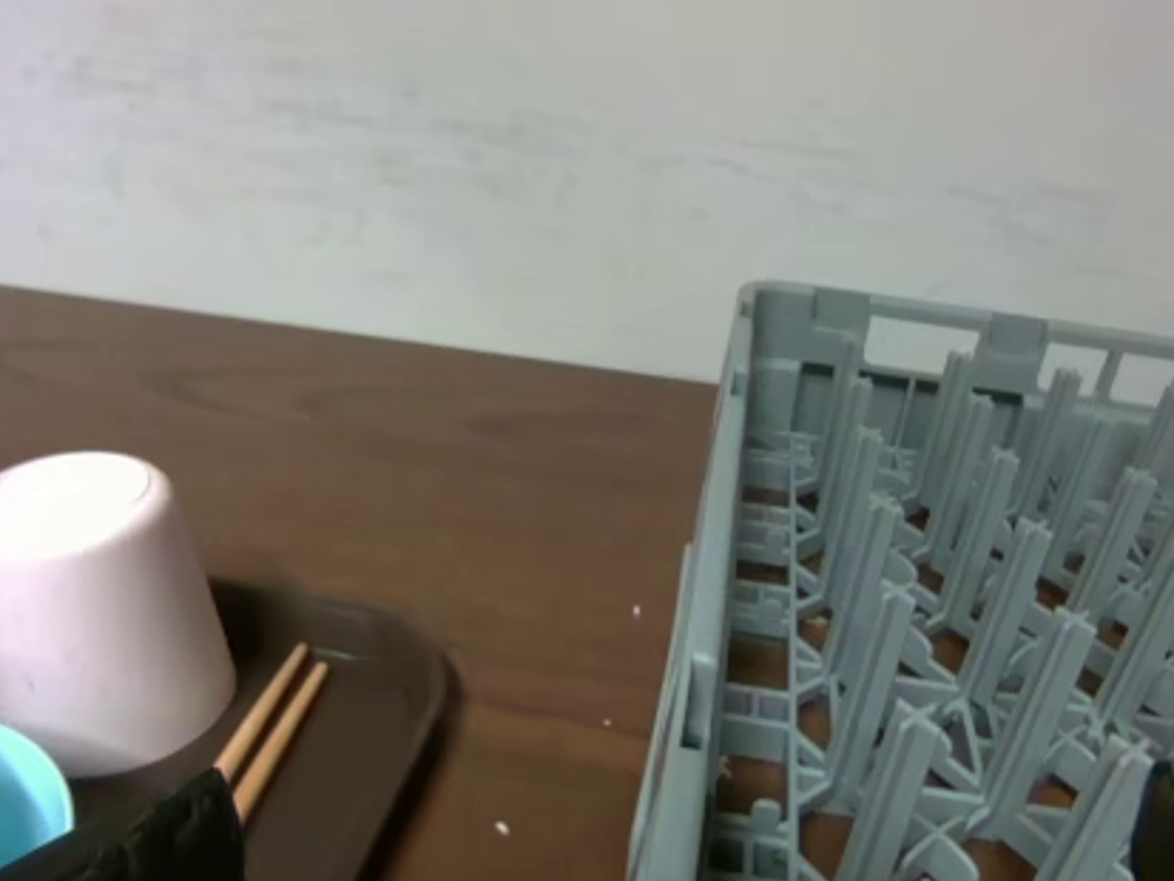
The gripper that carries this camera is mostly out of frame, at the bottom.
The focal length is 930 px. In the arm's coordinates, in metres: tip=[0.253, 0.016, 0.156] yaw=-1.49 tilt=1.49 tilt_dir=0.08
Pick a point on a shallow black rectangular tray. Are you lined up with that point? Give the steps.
Shallow black rectangular tray: at (322, 811)
Where the gripper would land if lowered straight down: below the image
Error right in the image ≈ -0.096 m
Error up in the image ≈ 0.139 m
Image right, in the arm's axes = (cos(yaw), sin(yaw)) = (cos(-1.49), sin(-1.49)) = (0.081, -0.997)
Image up, in the arm's axes = (-sin(yaw), cos(yaw)) = (0.997, 0.081)
Move = error right × image right + error up × image up = -0.096 × (0.081, -0.997) + 0.139 × (0.997, 0.081) = (0.131, 0.107) m
Target = tip + move = (0.253, 0.016) + (0.131, 0.107) = (0.384, 0.123) m
Length of the move = √(0.131² + 0.107²) = 0.169 m
Lined up (within 0.02 m)? 0.169 ≥ 0.02, so no
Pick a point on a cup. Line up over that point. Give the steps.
Cup: at (100, 657)
Where the gripper would land if lowered straight down: below the image
Error right in the image ≈ -0.162 m
Error up in the image ≈ 0.149 m
Image right, in the arm's axes = (cos(yaw), sin(yaw)) = (cos(-1.49), sin(-1.49)) = (0.081, -0.997)
Image up, in the arm's axes = (-sin(yaw), cos(yaw)) = (0.997, 0.081)
Move = error right × image right + error up × image up = -0.162 × (0.081, -0.997) + 0.149 × (0.997, 0.081) = (0.135, 0.174) m
Target = tip + move = (0.253, 0.016) + (0.135, 0.174) = (0.388, 0.190) m
Length of the move = √(0.135² + 0.174²) = 0.220 m
Lined up before moving (within 0.02 m)? 0.220 ≥ 0.02, so no
